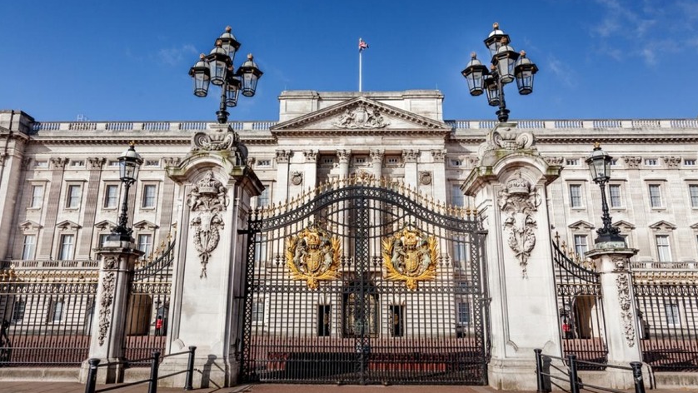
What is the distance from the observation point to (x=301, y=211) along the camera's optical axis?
1209 cm

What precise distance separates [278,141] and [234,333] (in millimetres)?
30598

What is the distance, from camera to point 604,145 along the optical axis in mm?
40833

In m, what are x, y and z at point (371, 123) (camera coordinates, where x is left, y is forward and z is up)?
(-2.02, 39.68, 6.46)

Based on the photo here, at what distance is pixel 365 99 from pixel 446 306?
22322 millimetres

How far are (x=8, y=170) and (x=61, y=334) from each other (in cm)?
2284

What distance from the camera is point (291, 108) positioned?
40737 millimetres

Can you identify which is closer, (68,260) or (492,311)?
(492,311)

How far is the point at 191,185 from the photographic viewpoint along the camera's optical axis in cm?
1121

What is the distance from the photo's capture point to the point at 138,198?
40.3 metres

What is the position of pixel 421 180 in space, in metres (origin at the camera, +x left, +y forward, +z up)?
(-6.20, 38.56, 1.40)

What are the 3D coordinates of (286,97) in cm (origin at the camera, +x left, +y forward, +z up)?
(576, 4096, 903)

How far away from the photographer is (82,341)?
11.3 m

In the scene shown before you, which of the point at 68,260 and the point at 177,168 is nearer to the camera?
the point at 177,168

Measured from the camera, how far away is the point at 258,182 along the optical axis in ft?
39.7

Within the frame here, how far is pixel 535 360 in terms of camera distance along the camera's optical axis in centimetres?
976

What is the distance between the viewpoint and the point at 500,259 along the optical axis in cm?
1059

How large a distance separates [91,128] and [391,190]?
4076 cm

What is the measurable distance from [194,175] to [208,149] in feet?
2.50

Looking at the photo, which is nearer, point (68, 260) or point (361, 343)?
point (361, 343)

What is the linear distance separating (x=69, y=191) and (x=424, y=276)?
135 ft
